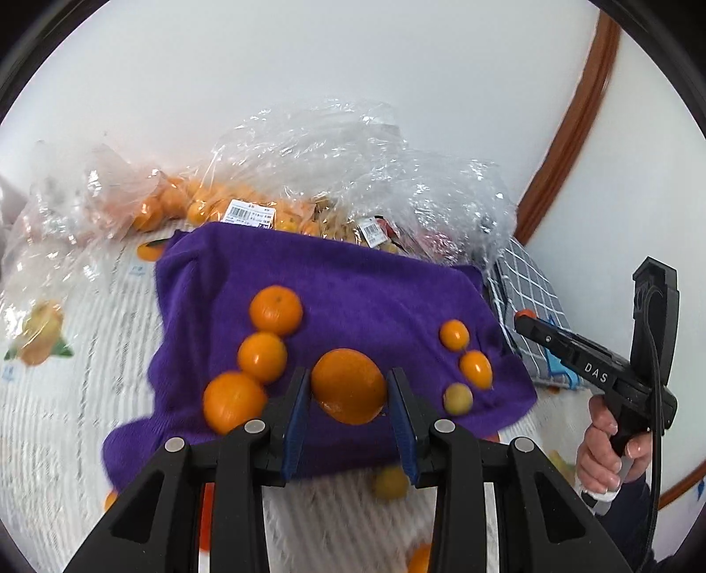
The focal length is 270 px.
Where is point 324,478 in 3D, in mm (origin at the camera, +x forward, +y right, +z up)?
(151, -16, -114)

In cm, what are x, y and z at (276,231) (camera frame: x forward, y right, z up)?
(26.0, -7.2, 7.4)

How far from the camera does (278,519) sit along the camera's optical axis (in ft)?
0.394

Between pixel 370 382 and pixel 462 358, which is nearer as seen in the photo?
pixel 370 382

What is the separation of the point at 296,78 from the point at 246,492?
1.372 ft

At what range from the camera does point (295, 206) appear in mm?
307

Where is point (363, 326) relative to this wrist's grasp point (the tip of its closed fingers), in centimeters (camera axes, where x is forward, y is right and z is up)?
(12.7, 1.5, 1.4)

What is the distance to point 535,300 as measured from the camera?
41.1 centimetres

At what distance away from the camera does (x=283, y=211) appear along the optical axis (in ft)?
0.973

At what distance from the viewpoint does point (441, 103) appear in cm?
35.2

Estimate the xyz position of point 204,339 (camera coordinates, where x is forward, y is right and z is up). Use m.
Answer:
(0.179, -0.106, -0.026)

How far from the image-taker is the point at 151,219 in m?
0.233

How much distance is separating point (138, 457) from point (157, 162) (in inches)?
14.56

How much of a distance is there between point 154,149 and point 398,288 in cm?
39.0

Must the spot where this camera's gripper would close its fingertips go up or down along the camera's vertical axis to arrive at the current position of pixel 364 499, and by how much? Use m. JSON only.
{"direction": "down", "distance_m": 0.096}

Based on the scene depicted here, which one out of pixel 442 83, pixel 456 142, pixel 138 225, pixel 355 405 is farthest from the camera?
pixel 456 142

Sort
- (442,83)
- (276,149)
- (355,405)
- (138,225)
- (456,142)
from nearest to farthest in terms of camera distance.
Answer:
(355,405)
(138,225)
(276,149)
(442,83)
(456,142)

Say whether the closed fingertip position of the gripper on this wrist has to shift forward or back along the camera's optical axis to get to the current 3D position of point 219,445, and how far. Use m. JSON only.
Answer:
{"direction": "back", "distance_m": 0.061}

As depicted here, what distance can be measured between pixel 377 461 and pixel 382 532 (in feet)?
0.176

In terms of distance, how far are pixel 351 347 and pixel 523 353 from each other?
238 mm

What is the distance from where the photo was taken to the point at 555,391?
1.000 feet

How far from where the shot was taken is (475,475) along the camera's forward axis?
54 millimetres

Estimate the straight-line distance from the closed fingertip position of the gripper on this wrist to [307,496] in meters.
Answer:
0.090

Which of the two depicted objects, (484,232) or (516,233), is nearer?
(484,232)

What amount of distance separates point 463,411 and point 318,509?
143 millimetres

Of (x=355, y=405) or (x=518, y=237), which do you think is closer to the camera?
(x=355, y=405)

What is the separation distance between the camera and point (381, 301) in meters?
0.292
